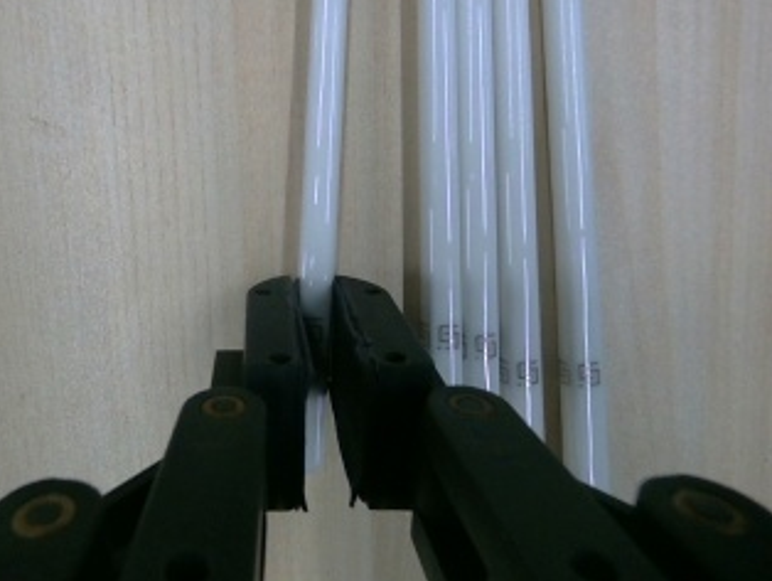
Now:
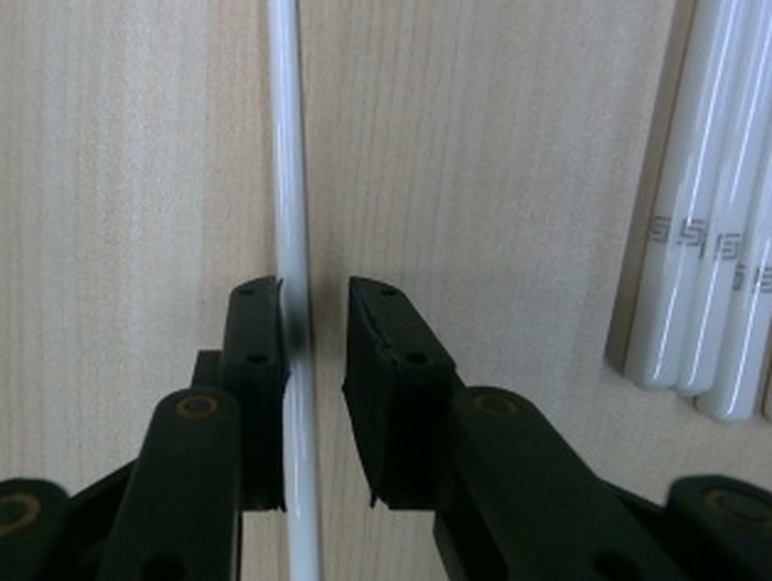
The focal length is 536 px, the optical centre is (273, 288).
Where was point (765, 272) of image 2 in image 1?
[530, 365]
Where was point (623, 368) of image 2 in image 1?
hidden
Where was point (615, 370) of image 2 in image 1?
hidden
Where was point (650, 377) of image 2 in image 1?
hidden
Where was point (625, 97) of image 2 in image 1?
[375, 209]
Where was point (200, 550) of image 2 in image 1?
on the gripper
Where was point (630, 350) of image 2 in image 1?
hidden
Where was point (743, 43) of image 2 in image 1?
[463, 157]
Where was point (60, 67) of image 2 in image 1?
out of view
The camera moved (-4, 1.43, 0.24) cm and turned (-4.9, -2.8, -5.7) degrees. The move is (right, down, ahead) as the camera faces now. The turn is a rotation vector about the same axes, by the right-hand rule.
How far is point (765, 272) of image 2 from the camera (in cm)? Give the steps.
Same point in image 1: (530, 365)
Lens distortion: small
With the camera's turn undone = (530, 365) rotated by (4.9, 2.8, 5.7) degrees = (553, 347)
Disparity in x = 553 − 765 = -212 px
Pixels from centre = 553 − 273 = 280 px
Depth = (focal length × move right − pixels from centre × move ahead) / disparity = (536 × (-4) − 280 × 0.24) / (-212) = (-2144 − 67.2) / (-212) = -2211.2 / (-212) = 10.4 cm
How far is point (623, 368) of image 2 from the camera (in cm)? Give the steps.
Same point in image 1: hidden, so can't triangulate
Depth ≈ 11.4 cm
